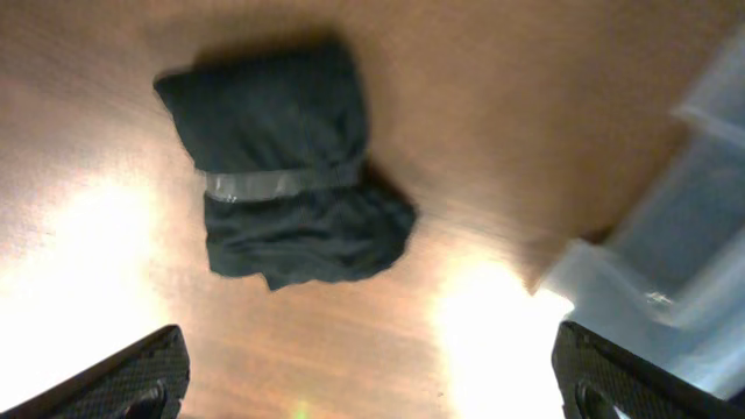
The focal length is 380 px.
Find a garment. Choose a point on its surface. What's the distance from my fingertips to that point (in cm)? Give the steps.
Where the fingertips would meet: pixel (370, 344), depth ≈ 9.5 cm
Garment: pixel (311, 222), depth ≈ 23.7 cm
Forward = object depth - fingertip depth = 23.7 - 9.5 = 14.2 cm
Right of the fingertips ≈ -3.9 cm
Down from the fingertips ≈ -2.6 cm
Total distance = sqrt(forward^2 + right^2 + down^2) = sqrt(14.2^2 + (-3.9)^2 + (-2.6)^2) = 15.0 cm
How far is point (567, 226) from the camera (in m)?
0.278
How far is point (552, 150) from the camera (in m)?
0.254
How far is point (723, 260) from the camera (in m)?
0.280
